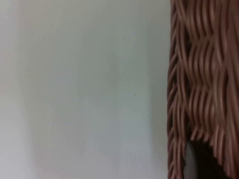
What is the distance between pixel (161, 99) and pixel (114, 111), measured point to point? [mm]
My estimate is 65 mm.
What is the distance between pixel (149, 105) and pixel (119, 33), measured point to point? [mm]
My estimate is 92 mm.
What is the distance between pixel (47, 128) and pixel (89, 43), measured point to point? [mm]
My estimate is 97 mm.
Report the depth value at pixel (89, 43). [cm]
24.1 cm from the camera.
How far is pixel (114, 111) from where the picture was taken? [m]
I'd say 0.259 m.
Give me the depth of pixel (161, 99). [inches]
That's 11.3 in.
